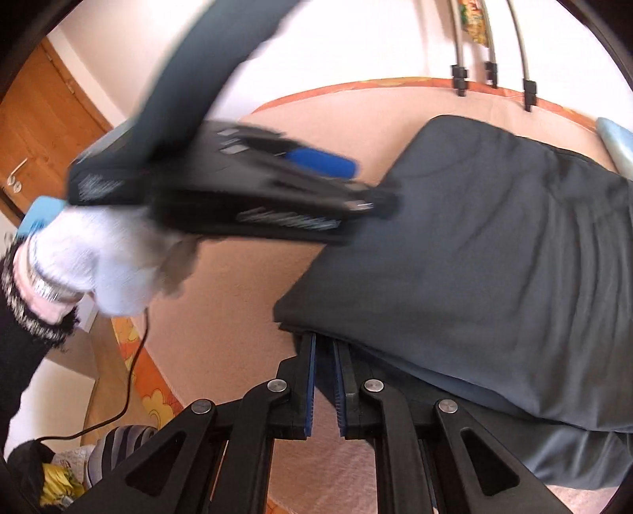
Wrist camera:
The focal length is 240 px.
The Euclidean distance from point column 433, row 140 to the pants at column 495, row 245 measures 124 millimeters.
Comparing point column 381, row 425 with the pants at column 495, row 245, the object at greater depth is the pants at column 495, row 245.
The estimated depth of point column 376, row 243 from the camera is 162 millimeters.
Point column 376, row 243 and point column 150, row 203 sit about 135 millimeters from each other.
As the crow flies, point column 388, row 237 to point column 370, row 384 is 110 millimeters.
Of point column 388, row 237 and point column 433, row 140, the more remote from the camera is point column 433, row 140.
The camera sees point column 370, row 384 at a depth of 78 millimeters.
